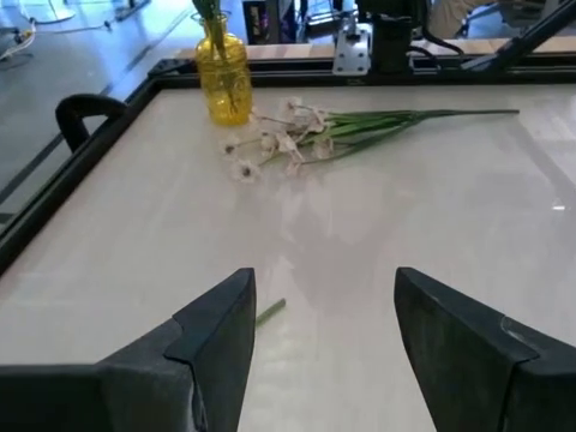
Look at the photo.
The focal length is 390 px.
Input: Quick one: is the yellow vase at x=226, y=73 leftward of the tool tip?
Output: Yes
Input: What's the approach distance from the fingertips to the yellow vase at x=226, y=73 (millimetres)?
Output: 411 mm
